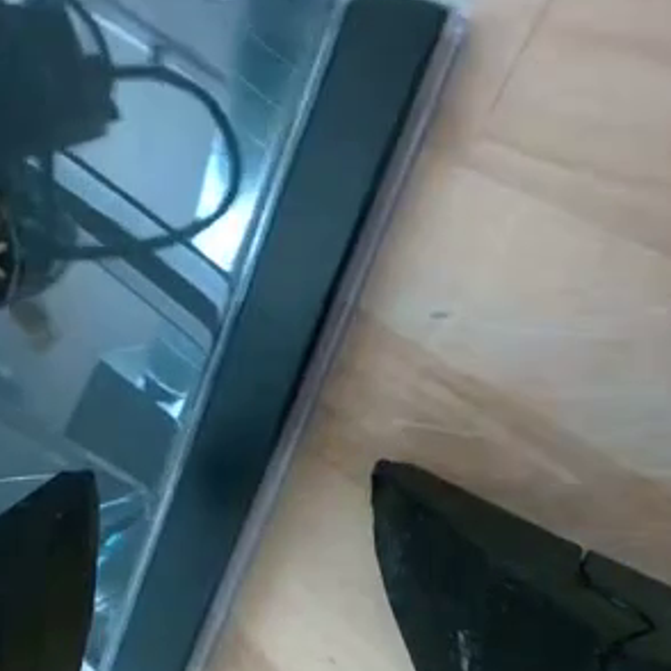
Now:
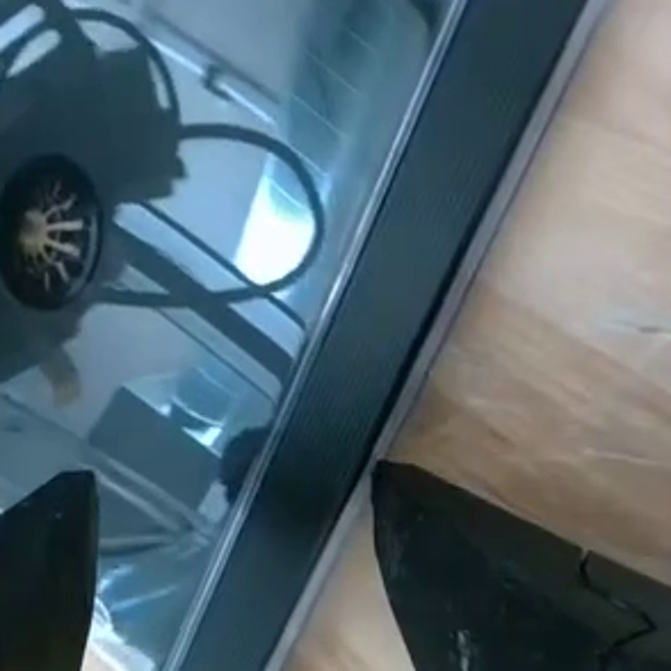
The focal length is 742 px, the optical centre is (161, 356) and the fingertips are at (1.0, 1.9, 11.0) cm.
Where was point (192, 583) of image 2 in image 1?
[127, 564]
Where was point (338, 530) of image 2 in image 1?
[259, 506]
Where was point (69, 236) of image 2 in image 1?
out of view
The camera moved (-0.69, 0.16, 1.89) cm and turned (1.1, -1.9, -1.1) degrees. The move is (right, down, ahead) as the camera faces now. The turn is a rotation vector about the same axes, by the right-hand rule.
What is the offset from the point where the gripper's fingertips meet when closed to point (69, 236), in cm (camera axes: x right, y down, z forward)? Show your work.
In image 1: out of view, so can't triangulate
Depth by eye ≈ 13.6 cm
Right of the camera = (x - centre x) × depth / focal length = (69 - 161) × 13.6 / 742 = -1.7 cm
Down from the camera = (y - centre y) × depth / focal length = (236 - 356) × 13.6 / 742 = -2.2 cm
Offset = (right, down, depth) - fingertips = (-1.7, -2.2, 13.6) - (1.0, 1.9, 11.0) = (-2.7, -4.1, 2.6) cm
Between the fingers? no
